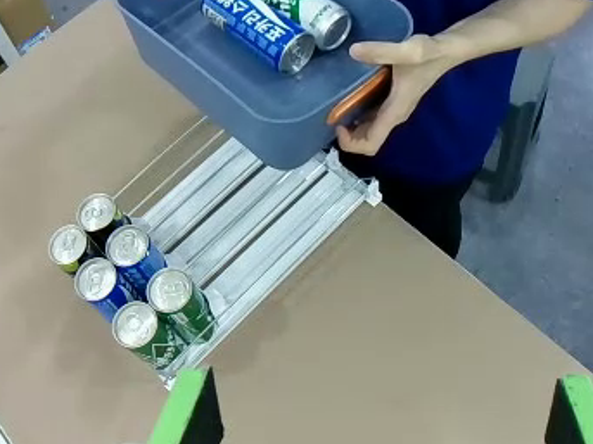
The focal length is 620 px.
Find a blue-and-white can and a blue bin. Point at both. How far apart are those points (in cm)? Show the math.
Blue-and-white can: at (234, 9), depth ~ 61.9 cm
Blue bin: at (280, 99), depth ~ 63.6 cm
Difference across the image ~ 10.8 cm
Depth difference = 63.6 - 61.9 = 1.7 cm
Distance = sqrt(difference across the image**2 + depth difference**2) = sqrt(10.8**2 + 1.7**2) = 10.9 cm
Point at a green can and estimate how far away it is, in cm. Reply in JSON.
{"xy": [180, 303], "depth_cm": 64.1}
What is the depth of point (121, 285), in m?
0.67
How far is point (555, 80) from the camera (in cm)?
207.7
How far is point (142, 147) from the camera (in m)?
0.90
